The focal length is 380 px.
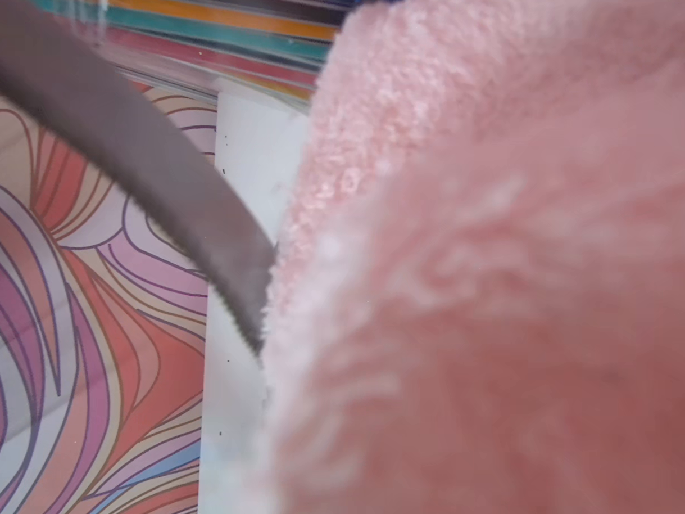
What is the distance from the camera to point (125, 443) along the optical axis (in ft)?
2.094

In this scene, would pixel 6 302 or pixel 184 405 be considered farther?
pixel 184 405

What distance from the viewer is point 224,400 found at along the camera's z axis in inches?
20.30

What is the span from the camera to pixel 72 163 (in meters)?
0.608

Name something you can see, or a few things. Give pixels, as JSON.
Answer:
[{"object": "blade", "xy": [114, 124]}, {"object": "rag", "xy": [611, 280]}]

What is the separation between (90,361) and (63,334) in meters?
0.050

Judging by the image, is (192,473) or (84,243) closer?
(84,243)

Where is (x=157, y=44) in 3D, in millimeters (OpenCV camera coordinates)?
(-77, -84, 179)

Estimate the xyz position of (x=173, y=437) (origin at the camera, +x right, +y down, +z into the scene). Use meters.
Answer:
(-0.271, 0.279, 0.669)

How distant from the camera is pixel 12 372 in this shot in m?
0.579

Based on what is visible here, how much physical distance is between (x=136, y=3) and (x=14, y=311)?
0.570m

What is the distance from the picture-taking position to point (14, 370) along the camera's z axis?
1.904 ft

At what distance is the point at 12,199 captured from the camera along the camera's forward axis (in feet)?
1.900

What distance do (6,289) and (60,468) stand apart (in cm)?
24.6

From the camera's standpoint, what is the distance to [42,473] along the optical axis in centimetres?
59.3

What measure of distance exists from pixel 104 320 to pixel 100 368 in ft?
0.218

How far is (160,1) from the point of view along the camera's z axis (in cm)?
16.3

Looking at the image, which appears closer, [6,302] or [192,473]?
[6,302]
